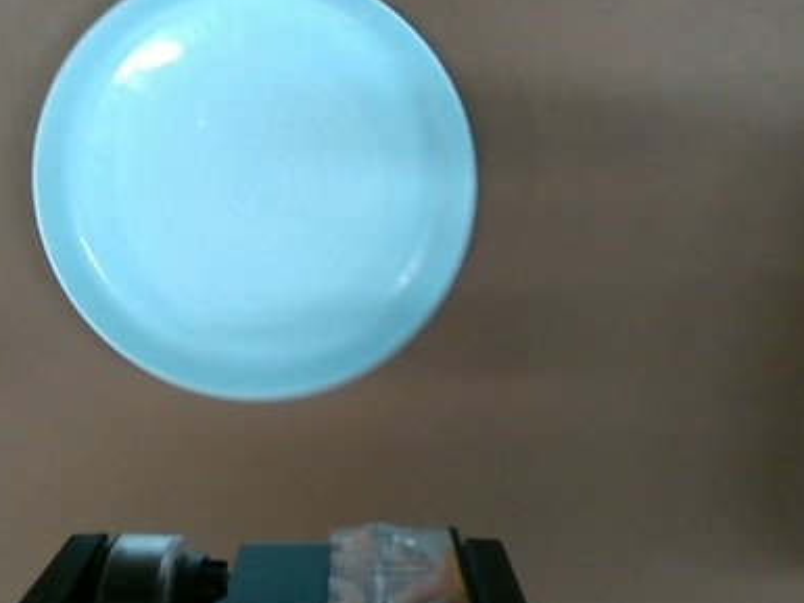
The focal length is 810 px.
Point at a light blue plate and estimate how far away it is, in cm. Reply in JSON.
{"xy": [255, 163], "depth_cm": 35.3}
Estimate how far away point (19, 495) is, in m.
0.390
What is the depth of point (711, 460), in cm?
42.1
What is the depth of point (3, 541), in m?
0.396
